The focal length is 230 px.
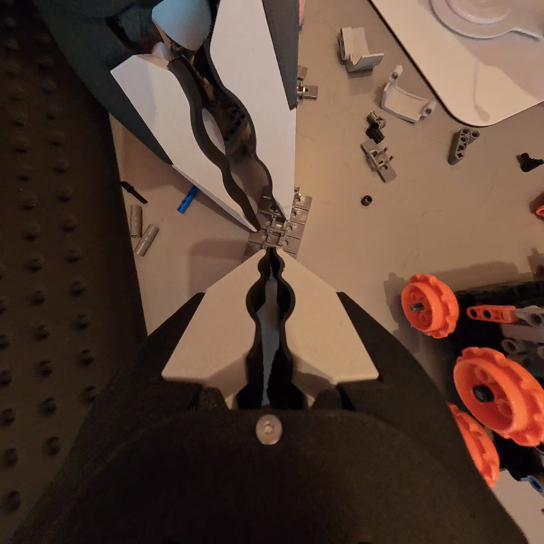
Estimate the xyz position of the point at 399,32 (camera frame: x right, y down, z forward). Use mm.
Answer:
(116, -218, 208)

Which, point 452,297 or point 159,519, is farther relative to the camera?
point 452,297

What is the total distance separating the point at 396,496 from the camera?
0.041 m

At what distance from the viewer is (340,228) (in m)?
0.178

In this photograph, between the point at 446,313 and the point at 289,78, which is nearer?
the point at 289,78

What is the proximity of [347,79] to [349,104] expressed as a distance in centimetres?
2.6

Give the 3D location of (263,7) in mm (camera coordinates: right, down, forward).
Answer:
(-3, -96, 82)

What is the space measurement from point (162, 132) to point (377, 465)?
0.475ft

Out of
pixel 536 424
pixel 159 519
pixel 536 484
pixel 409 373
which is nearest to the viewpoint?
pixel 159 519

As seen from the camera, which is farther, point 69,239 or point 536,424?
point 69,239

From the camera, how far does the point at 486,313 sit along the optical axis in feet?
0.427

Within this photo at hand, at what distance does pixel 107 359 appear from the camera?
139 millimetres

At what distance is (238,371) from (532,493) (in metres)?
0.228

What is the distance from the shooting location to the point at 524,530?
0.477 feet

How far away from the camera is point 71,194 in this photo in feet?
0.510

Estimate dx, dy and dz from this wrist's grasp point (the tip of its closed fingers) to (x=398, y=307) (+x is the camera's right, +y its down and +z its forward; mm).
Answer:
(93, 41, 16)

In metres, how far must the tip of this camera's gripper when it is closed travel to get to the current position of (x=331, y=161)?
0.097

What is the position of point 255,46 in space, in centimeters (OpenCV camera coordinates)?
(-0.6, -8.8, 8.9)

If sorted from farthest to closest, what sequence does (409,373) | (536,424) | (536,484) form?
1. (536,484)
2. (536,424)
3. (409,373)

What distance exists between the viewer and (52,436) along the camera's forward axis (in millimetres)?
129

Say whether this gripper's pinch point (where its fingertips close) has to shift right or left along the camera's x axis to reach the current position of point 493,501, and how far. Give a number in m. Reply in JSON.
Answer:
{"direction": "right", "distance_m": 0.041}

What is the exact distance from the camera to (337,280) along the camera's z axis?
0.561 ft

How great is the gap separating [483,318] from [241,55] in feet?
0.584

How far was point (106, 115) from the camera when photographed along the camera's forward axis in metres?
0.186

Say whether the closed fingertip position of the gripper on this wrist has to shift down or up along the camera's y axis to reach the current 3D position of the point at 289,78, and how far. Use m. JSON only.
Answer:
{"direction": "up", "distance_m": 0.067}

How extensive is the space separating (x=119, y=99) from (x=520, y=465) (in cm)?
27.5

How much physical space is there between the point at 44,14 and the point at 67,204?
3.99 inches
